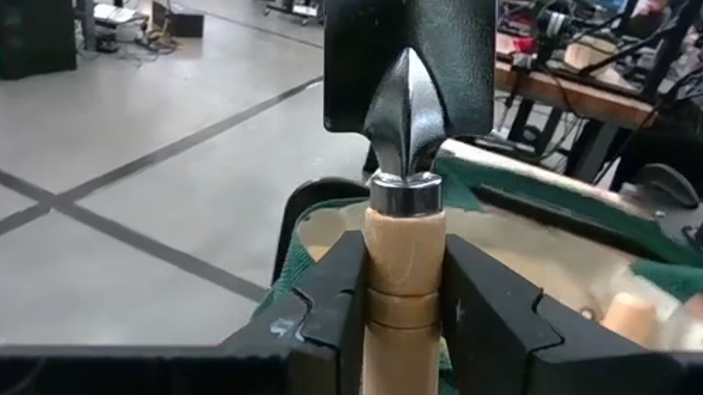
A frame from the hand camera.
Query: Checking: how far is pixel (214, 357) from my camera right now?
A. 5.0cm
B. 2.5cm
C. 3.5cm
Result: C
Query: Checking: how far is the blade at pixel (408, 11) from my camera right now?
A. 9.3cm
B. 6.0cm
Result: A
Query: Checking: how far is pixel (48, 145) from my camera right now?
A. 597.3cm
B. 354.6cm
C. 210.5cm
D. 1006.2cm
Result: C
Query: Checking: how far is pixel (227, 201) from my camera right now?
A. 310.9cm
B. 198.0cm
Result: B
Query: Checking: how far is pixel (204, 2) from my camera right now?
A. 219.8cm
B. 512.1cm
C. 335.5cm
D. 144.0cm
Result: B
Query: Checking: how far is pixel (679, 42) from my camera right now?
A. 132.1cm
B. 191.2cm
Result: A
